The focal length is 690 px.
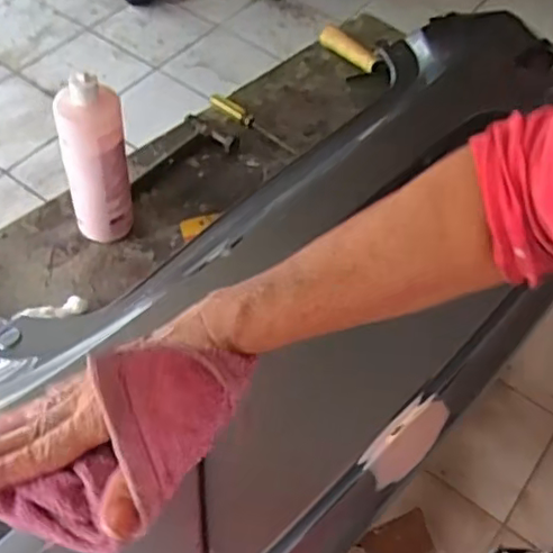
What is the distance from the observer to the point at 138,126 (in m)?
2.136

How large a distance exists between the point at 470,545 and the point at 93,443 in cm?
113.4

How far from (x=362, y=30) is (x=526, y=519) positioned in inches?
39.64

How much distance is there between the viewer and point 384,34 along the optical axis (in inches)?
51.41

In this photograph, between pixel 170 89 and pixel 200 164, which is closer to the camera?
pixel 200 164

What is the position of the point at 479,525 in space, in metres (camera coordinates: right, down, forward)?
(0.400, 0.492, 1.346)

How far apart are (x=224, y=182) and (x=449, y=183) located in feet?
2.260

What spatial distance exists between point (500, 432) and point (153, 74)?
138.1cm

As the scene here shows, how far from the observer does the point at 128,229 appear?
96.1cm

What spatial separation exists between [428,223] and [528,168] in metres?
0.062

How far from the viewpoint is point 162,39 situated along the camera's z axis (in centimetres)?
219.7

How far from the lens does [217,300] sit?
1.406 feet

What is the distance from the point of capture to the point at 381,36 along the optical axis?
1.300m

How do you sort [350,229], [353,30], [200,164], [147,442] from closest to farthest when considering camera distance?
[147,442] → [350,229] → [200,164] → [353,30]

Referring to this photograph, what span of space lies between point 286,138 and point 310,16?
141.3 cm

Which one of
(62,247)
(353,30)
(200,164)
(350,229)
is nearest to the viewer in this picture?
(350,229)

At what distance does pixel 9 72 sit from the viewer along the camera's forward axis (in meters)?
2.035

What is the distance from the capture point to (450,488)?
1.383m

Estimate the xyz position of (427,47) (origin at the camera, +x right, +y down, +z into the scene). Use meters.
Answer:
(0.256, -0.388, 1.195)

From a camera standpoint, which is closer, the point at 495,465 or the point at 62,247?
the point at 62,247

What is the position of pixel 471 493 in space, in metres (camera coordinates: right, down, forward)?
(0.395, 0.442, 1.385)

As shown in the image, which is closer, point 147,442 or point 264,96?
point 147,442

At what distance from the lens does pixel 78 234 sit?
0.968m
